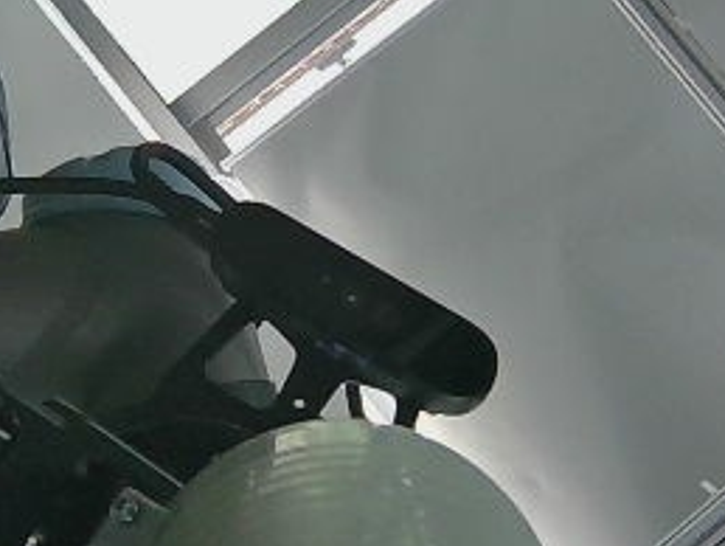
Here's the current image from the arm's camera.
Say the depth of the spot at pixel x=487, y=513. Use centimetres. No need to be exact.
28
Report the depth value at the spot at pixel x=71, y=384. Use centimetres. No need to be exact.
43
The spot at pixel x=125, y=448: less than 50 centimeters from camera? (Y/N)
Y.
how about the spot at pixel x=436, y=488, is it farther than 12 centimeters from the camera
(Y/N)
Y.
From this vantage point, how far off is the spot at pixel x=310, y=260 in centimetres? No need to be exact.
36
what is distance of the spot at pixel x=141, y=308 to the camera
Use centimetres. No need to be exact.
44
